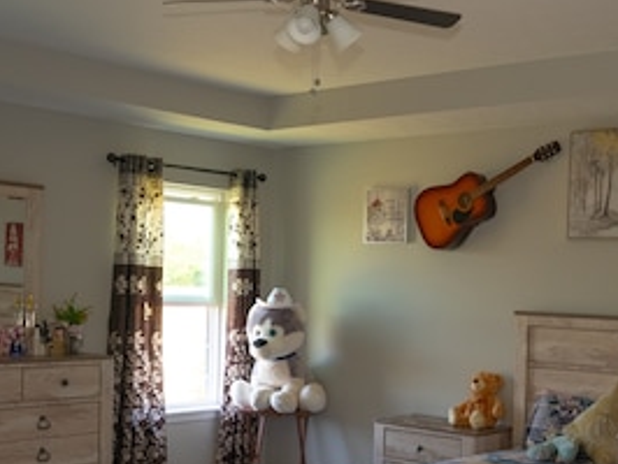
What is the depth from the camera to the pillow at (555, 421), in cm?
487.5
